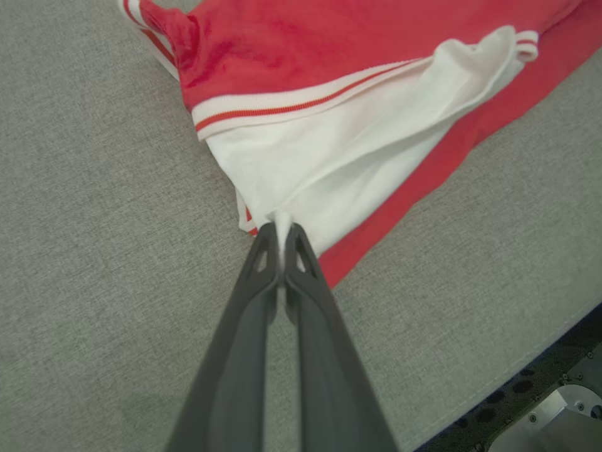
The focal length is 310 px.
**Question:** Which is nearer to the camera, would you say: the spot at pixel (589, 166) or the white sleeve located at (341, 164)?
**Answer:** the white sleeve located at (341, 164)

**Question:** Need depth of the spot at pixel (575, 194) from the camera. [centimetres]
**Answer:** 19.8 centimetres

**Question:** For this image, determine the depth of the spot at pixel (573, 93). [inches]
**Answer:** 8.1 inches

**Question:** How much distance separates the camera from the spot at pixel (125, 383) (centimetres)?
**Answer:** 14.3 centimetres

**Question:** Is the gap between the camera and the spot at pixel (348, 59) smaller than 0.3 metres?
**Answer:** yes

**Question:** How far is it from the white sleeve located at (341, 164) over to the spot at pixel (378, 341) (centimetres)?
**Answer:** 9.7 centimetres

